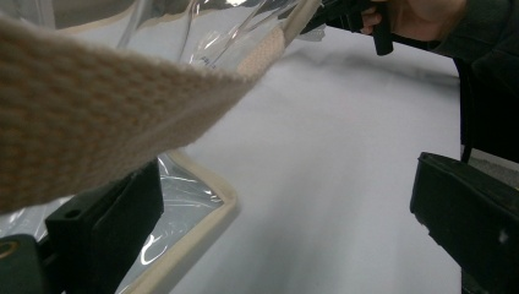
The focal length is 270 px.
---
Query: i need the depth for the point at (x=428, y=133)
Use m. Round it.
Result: 0.28 metres
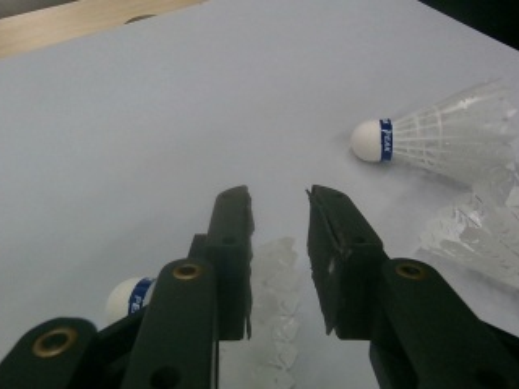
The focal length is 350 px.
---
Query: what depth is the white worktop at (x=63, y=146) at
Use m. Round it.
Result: 0.21 metres
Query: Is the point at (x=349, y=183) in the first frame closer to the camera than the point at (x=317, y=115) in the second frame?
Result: yes
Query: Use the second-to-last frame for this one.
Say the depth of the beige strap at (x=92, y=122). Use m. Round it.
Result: 0.03 metres
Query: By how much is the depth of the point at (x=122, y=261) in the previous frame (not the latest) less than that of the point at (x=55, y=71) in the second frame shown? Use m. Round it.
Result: 0.18 metres
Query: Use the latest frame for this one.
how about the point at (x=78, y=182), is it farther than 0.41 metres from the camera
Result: no
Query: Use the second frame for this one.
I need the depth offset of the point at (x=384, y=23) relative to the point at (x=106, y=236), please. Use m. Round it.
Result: 0.16 metres
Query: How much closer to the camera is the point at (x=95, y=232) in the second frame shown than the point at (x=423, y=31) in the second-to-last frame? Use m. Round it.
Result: 0.17 metres
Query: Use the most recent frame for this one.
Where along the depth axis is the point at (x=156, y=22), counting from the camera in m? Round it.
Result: 0.31 metres
